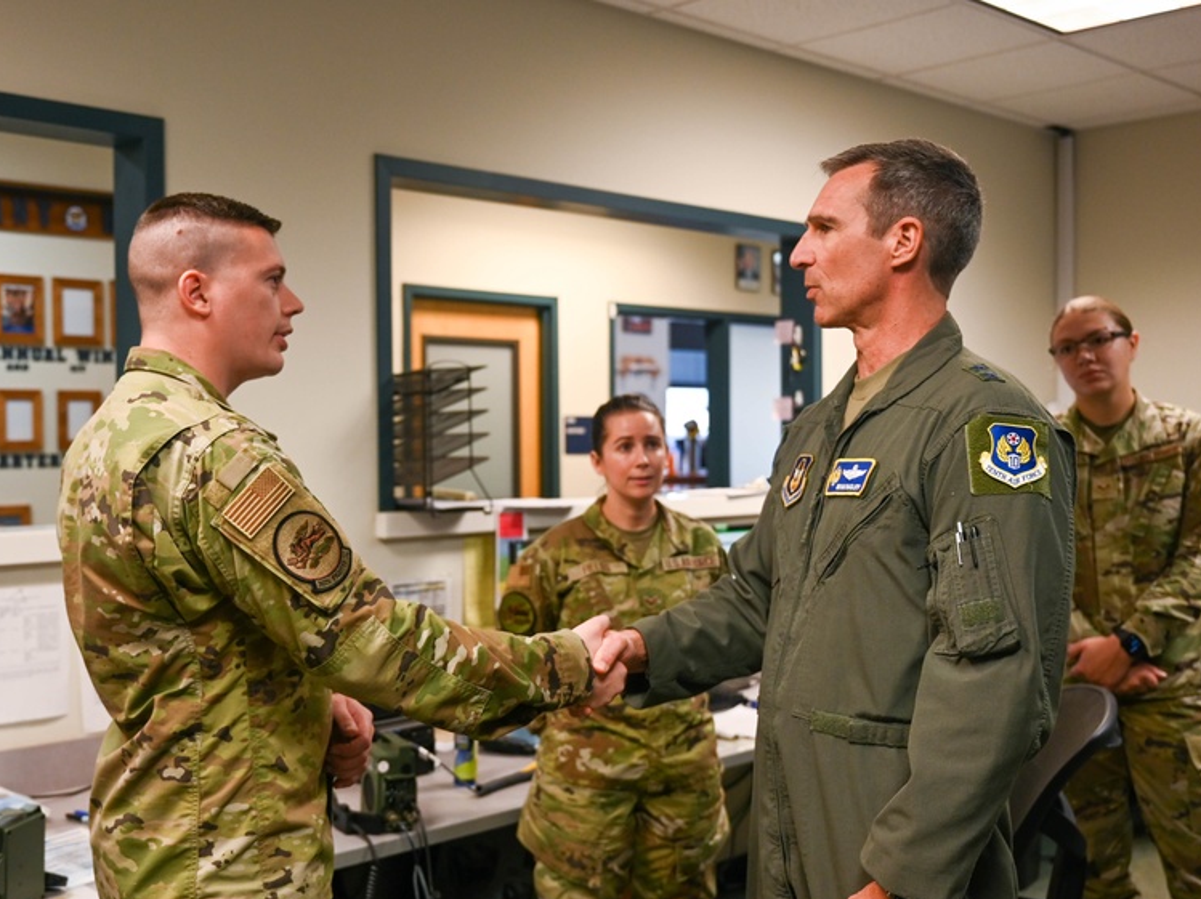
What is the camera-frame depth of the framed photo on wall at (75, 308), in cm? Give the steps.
Edge pixels: (78, 279), (78, 347)
Real size across the line of sight ≈ 25.4 cm
Size in the image = 347 - 279 = 68 px
Focal length ≈ 1280 px
Distance from the camera = focal length · real size / size in the image = 1280 · 25.4 / 68 = 478.1 cm
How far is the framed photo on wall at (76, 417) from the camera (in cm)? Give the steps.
Edge pixels: (63, 390), (63, 452)
Real size across the line of sight ≈ 23.3 cm
Size in the image = 452 - 390 = 62 px
Distance from the camera = focal length · real size / size in the image = 1280 · 23.3 / 62 = 481.0 cm
